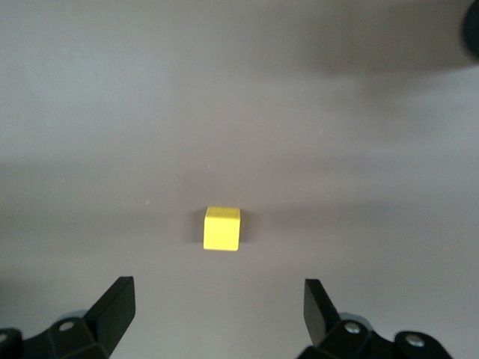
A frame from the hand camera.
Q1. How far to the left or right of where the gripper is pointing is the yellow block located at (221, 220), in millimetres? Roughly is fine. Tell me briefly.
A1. Should be 14 mm to the left.

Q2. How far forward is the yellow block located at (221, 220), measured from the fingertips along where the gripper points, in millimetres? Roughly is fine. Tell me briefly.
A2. 239 mm or so.

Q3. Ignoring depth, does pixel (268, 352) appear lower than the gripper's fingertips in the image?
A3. Yes.

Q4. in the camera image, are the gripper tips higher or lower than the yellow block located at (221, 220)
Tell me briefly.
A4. In the camera image, the gripper tips appear lower than the yellow block located at (221, 220).

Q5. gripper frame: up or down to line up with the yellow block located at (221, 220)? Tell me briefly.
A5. Shift down.

